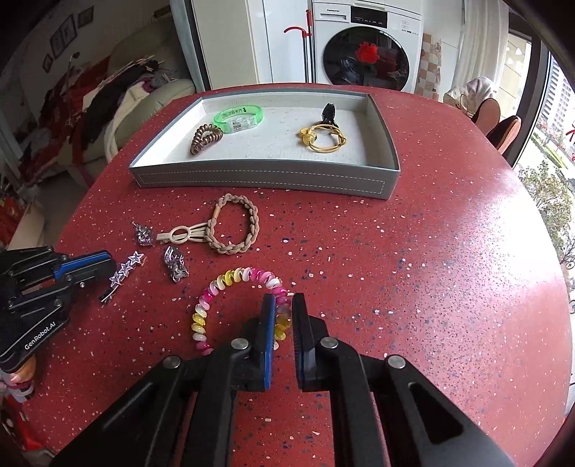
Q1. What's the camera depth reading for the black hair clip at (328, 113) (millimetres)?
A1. It's about 238mm away.

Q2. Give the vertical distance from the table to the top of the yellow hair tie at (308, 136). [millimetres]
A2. Its top is 17mm up.

